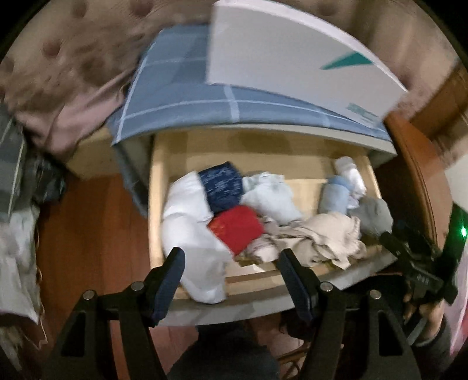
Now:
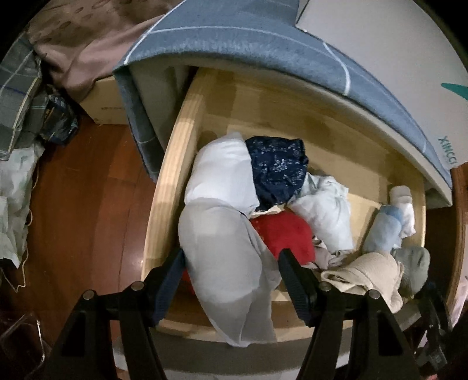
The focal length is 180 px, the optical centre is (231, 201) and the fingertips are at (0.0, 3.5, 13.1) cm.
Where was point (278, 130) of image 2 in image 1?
[221, 154]
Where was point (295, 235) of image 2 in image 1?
[243, 220]
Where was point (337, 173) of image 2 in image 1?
[277, 168]
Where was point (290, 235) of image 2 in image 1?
[239, 219]
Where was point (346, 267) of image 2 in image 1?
[291, 228]
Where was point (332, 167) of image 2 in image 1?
[273, 165]
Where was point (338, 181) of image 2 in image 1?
[273, 173]
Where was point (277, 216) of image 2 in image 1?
[228, 211]
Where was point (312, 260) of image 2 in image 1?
[263, 232]
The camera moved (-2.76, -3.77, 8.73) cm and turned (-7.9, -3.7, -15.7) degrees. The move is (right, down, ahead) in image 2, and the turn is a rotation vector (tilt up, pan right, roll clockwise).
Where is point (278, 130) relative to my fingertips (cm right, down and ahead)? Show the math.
Match in image 1: (221, 154)
Lens distortion: too large to triangulate
Estimated depth: about 22.5 cm
Right of the camera: about 6.4 cm
Down from the camera: about -9.7 cm
Offset = (right, down, depth) - fingertips = (6.4, -9.7, 22.5) - (0.0, 3.5, 13.1) = (6.4, -13.2, 9.4) cm
Would closing now pinch that exact spot? no
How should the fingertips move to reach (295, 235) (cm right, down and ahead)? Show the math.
Match in image 1: (243, 220)
Lens distortion: small
Corrected for the turn = (243, 220) rotated by (7.9, 3.7, 15.7) degrees = (252, 200)
Parallax in x = 252 - 295 = -43 px
Pixels from centre = 252 - 231 = 21 px
Depth = (focal length * move right - pixels from centre * move ahead) / parallax = (180 * (-2.76) - 21 * 8.73) / (-43) = (-496.8 - 183.33) / (-43) = -680.13 / (-43) = 15.8 cm
Right of the camera: about 6.0 cm
Down from the camera: about 3.2 cm
Offset = (right, down, depth) - fingertips = (6.0, 3.2, 15.8) - (0.0, 3.5, 13.1) = (6.0, -0.3, 2.7) cm
Would closing now pinch that exact spot? no
